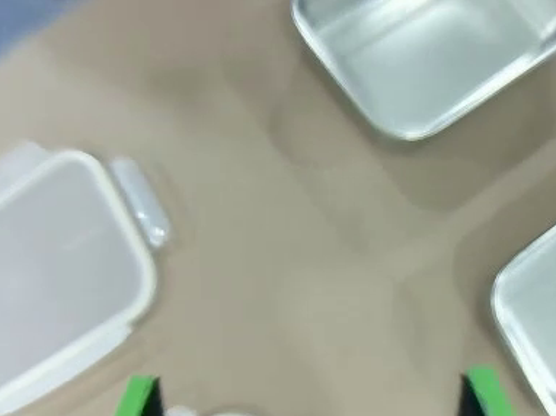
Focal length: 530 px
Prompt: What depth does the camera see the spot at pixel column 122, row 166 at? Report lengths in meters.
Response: 0.348 meters.

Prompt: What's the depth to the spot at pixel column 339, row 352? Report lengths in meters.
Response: 0.323 meters.

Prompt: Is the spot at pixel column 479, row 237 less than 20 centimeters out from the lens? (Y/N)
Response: N.

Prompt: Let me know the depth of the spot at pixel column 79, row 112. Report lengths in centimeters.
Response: 36.4 centimeters.

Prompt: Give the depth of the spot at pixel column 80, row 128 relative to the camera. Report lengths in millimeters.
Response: 361 millimeters.

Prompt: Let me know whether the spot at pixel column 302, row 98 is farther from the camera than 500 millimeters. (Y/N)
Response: N.

